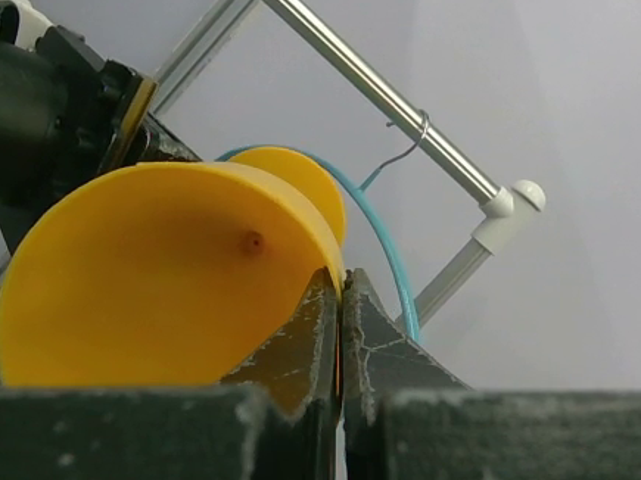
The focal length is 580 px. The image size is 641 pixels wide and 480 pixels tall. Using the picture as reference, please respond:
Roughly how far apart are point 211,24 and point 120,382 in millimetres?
709

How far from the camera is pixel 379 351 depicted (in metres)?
0.090

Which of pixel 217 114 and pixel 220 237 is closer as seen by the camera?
pixel 220 237

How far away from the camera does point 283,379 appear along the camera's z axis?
80 millimetres

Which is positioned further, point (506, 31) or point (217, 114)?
point (217, 114)

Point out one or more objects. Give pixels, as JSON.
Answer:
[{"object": "wine glass", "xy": [156, 276]}]

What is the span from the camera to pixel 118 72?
0.634 ft

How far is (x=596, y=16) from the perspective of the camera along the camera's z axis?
624mm

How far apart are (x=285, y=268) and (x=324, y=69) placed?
2.035 ft

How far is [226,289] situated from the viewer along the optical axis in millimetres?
159

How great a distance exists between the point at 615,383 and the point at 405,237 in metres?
0.272

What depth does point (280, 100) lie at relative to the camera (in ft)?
2.468

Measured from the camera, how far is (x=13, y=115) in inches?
7.51

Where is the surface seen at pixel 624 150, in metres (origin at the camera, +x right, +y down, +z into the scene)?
(0.329, -0.097, 0.602)

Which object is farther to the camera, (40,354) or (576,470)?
(40,354)

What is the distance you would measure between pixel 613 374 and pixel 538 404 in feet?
2.125

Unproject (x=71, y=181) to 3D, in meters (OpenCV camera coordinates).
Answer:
(-0.086, -0.020, 0.201)

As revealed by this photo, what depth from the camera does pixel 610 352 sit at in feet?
1.956
